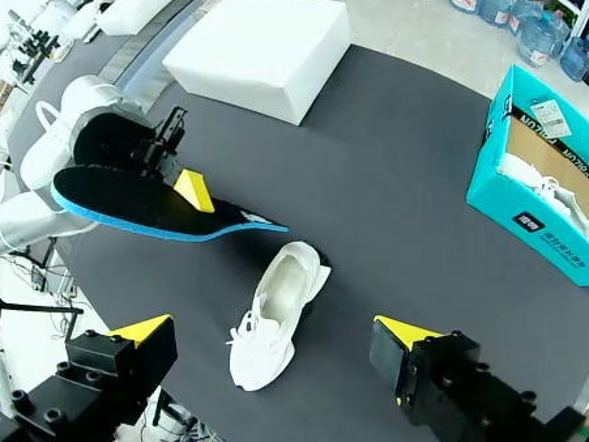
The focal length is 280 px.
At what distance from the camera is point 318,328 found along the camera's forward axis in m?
0.475

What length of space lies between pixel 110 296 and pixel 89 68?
121.1 cm

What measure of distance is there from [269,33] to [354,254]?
497mm

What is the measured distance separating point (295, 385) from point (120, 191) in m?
0.462

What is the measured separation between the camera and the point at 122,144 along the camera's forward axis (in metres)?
0.228

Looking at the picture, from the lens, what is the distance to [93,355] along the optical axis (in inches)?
2.35

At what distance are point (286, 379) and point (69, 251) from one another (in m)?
0.765

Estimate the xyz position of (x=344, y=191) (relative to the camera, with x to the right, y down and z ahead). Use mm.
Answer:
(97, -57, 528)

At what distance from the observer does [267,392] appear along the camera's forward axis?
0.459m

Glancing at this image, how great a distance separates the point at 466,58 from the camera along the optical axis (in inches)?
54.98

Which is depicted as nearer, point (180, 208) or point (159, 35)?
point (180, 208)

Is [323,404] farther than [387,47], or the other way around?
[387,47]

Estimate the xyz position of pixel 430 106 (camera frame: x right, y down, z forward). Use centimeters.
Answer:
(31.3, -25.8, 53.3)

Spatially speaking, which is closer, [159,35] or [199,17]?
[159,35]

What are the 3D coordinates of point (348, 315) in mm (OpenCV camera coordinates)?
(99, 170, 470)

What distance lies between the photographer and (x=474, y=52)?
1.393 meters

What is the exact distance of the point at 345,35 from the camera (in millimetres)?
561

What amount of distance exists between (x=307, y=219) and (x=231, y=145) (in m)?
0.253

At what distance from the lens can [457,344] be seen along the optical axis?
76mm

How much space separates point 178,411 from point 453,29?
2941 millimetres

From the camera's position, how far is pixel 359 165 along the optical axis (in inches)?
21.06

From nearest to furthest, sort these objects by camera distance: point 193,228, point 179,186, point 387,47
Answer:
point 193,228
point 179,186
point 387,47

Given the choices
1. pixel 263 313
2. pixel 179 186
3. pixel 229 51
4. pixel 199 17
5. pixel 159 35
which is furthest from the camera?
pixel 199 17
